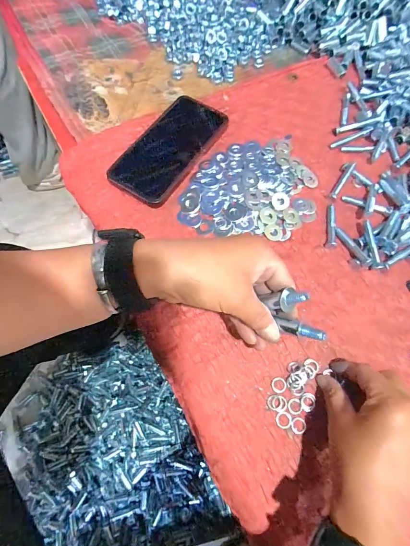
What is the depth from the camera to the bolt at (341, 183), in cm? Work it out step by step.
Edge pixels: (351, 162), (333, 199)
Real span across the view: about 5.0 cm
Span in pixels = sqrt((351 - 333)^2 + (199 - 162)^2) = 41 px
Focal length: about 310 px
Depth = focal length * real span / span in pixels = 310 * 5.0 / 41 = 37.8 cm
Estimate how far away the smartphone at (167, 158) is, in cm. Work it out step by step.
Edge pixels: (206, 104), (130, 194)
Real span across the view: about 15.0 cm
Span in pixels = sqrt((206 - 130)^2 + (194 - 104)^2) = 118 px
Depth = focal length * real span / span in pixels = 310 * 15.0 / 118 = 39.4 cm
